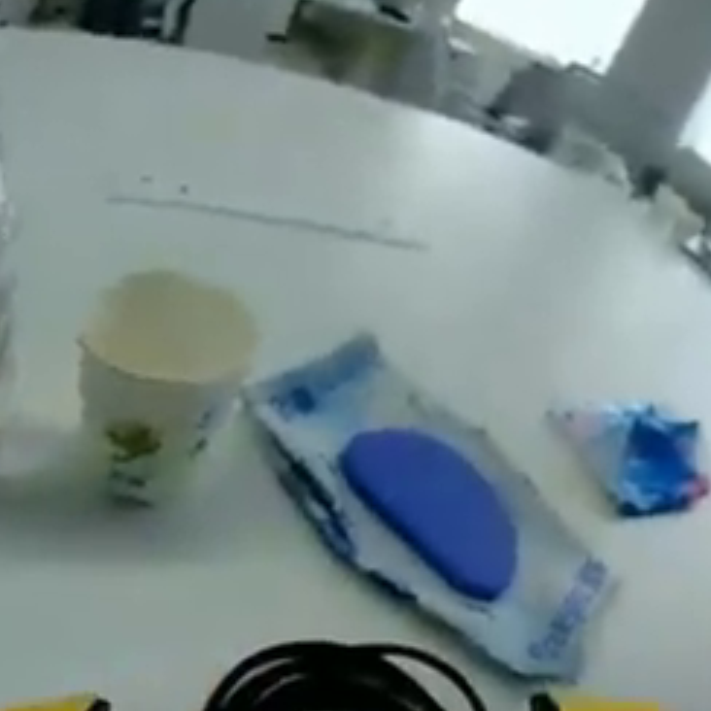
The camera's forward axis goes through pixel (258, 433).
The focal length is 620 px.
Q: Roughly where is the paper cup relative to the camera, in centimeters? Use x right, y down, z forward for the axes and give x, y, z.
A: (-5.0, -3.9, 23.6)
Q: Could you estimate the x, y, z coordinates of the blue tissue pack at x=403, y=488 relative to the camera? I'd like them in centimeters, and the axes are x right, y down, z forward.
A: (5.2, 2.2, 30.9)
